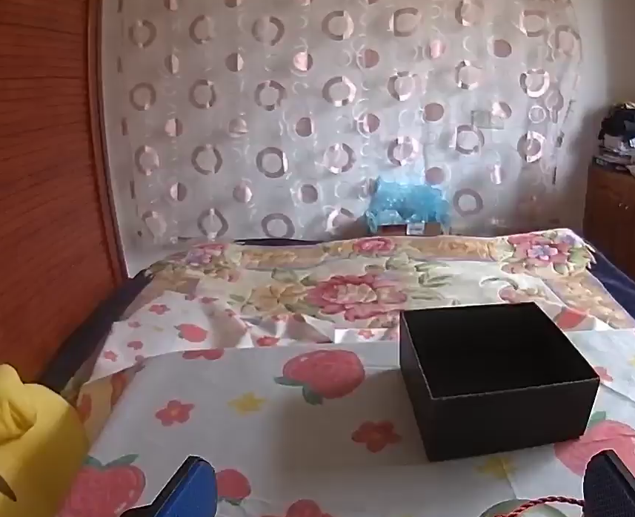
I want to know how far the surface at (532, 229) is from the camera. Around 2.16 m
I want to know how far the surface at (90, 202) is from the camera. Around 1.19 m
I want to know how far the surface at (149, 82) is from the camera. Around 2.03 m
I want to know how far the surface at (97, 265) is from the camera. Around 1.21 m
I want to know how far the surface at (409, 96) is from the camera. Around 2.05 m
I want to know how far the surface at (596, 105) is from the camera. Around 1.96 m
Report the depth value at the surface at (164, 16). Around 1.92 m
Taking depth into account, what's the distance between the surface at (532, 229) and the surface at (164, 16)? Around 2.15 m
